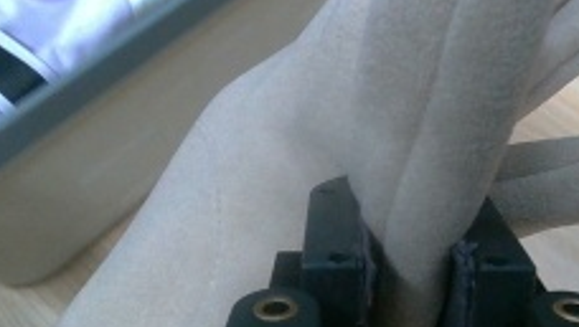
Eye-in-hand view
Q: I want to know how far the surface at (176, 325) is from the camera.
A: 10.9 centimetres
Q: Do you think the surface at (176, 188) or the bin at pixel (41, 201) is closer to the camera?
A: The surface at (176, 188)
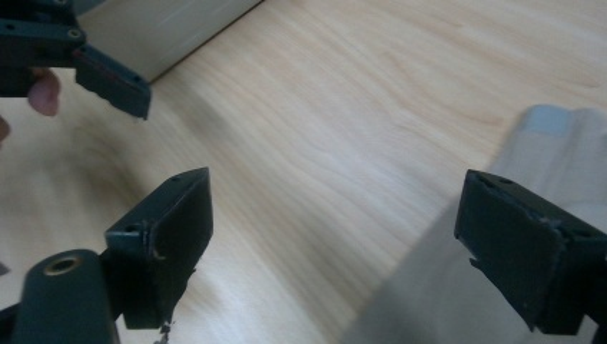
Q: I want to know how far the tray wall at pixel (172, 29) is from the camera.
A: 24.8 centimetres
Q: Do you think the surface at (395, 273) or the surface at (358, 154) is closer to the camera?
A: The surface at (395, 273)
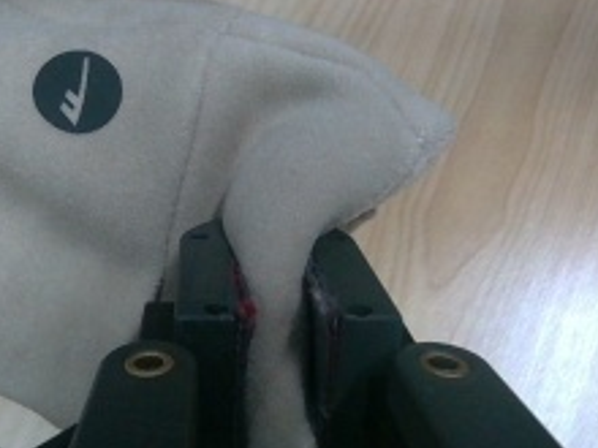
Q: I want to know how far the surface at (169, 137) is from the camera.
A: 13.7 centimetres
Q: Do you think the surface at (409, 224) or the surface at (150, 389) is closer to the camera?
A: The surface at (150, 389)
